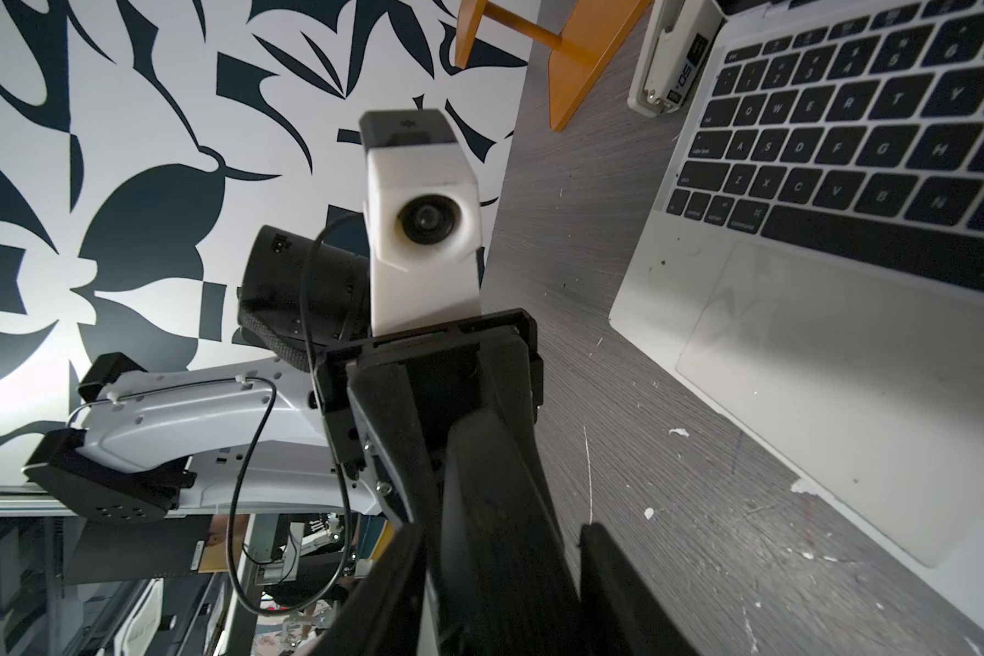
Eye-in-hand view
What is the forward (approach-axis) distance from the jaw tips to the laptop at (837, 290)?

It's 102 millimeters.

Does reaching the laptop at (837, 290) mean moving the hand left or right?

I'm going with right.

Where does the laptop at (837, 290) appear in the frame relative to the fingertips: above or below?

The laptop at (837, 290) appears above the fingertips in the frame.

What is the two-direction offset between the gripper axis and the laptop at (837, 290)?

It's 154 millimeters to the right and 25 millimeters up.

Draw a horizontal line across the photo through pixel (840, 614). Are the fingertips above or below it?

The fingertips appear above pixel (840, 614) in the photo.

